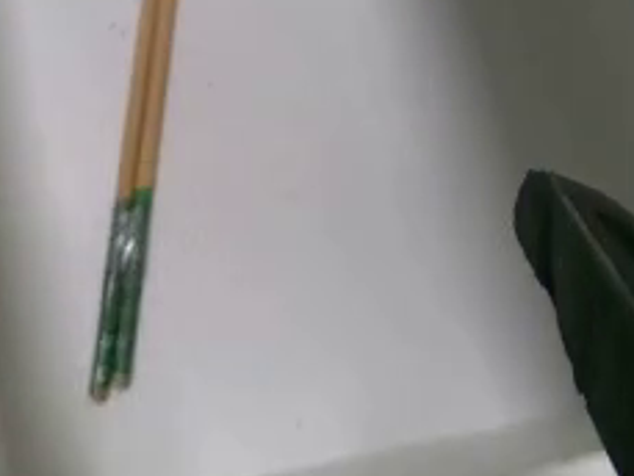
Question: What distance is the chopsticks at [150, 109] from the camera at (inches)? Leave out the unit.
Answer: 13.7

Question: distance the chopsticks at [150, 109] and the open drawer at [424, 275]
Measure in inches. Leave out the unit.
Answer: 4.8

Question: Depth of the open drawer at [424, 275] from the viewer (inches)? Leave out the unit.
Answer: 13.9

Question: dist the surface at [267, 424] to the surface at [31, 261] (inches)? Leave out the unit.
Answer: 4.2

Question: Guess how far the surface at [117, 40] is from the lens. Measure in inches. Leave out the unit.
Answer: 13.9

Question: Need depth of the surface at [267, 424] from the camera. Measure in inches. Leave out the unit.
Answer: 13.1

